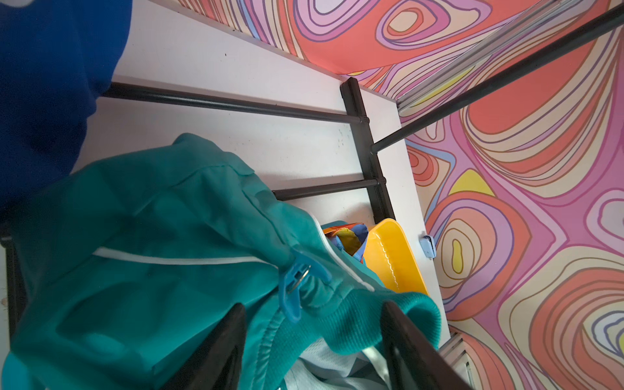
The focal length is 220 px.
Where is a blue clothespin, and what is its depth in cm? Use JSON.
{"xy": [427, 244], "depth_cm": 63.0}
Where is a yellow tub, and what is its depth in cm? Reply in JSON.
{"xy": [388, 256], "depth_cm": 53.4}
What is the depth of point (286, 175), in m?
0.433
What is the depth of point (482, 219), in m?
0.613
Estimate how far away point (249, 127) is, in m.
0.409
